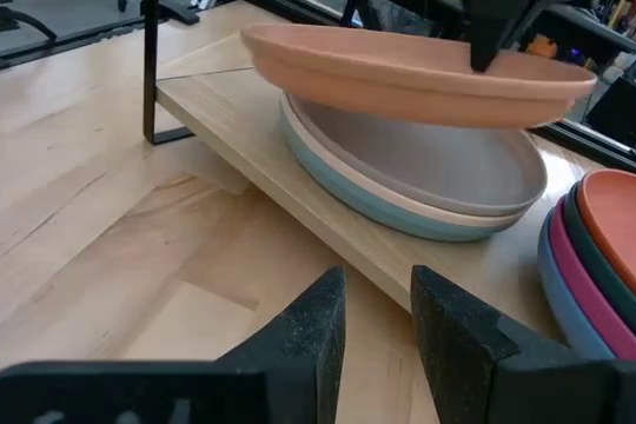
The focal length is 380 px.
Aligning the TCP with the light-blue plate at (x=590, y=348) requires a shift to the right.
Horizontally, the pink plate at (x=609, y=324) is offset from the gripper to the right.
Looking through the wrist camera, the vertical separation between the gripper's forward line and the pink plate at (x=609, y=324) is 0.04 meters down.
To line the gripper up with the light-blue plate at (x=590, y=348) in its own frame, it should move 0.09 meters right and 0.05 meters down.
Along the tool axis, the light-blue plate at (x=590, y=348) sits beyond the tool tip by 0.03 meters.
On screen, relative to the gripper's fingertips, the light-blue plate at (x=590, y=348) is lower.
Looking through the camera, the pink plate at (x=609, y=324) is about 0.15 meters away.
